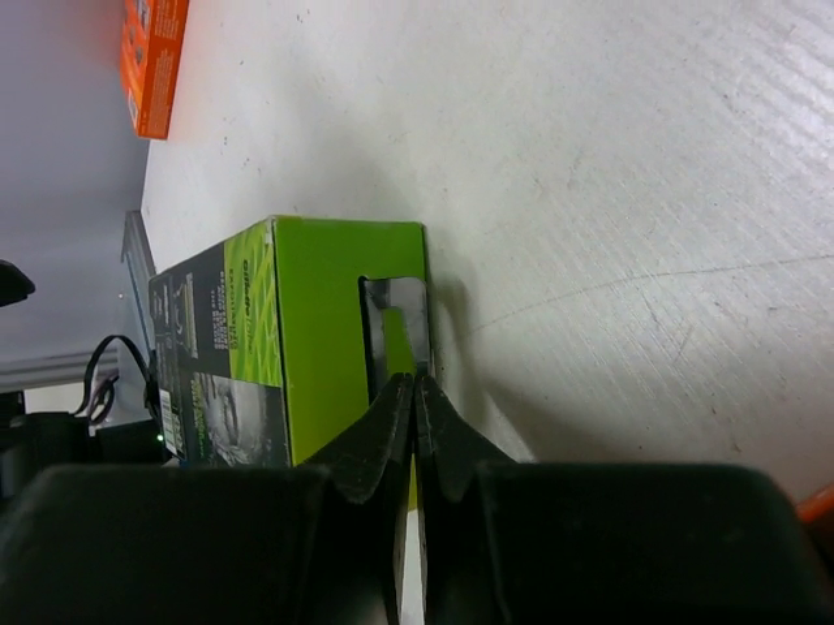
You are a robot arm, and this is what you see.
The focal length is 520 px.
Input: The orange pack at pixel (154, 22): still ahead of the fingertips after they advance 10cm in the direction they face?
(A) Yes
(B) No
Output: (A)
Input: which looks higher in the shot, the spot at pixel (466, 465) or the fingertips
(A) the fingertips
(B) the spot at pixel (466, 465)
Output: (A)
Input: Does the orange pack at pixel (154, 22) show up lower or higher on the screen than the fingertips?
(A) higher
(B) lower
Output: (A)
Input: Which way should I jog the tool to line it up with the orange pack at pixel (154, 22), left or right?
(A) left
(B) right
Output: (A)
